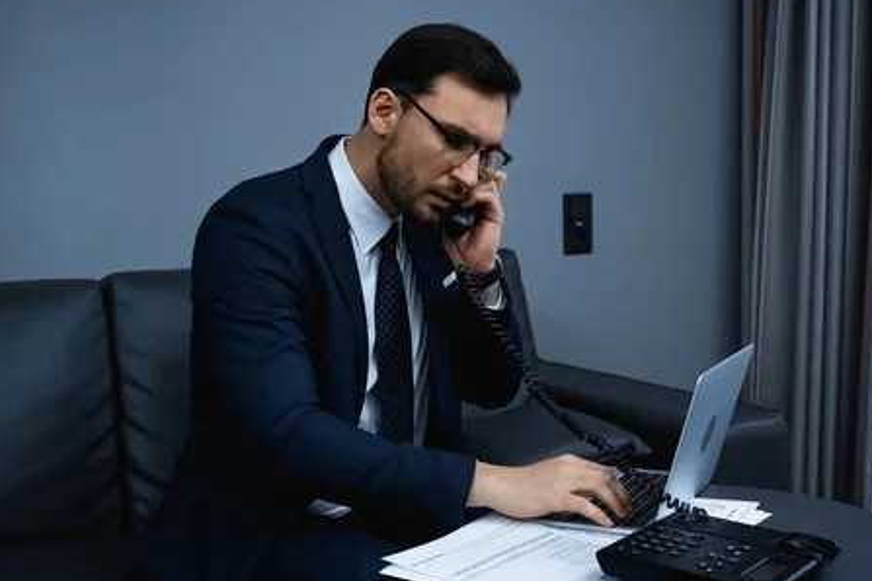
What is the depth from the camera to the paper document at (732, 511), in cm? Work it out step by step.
Opposite edges: (702, 509), (771, 513)
Physical size across the view ≈ 8.9 cm
Size in pixels = sqrt((771 - 702)^2 + (513 - 509)^2) = 69 px
Focal length ≈ 1020 px
Distance = focal length * physical size / size in pixels = 1020 * 8.9 / 69 = 131.6 cm
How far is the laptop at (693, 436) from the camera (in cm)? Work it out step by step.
Opposite edges: (571, 528), (754, 345)
Physical size across the view ≈ 33.4 cm
Size in pixels = sqrt((754 - 571)^2 + (528 - 345)^2) = 259 px
Distance = focal length * physical size / size in pixels = 1020 * 33.4 / 259 = 131.5 cm
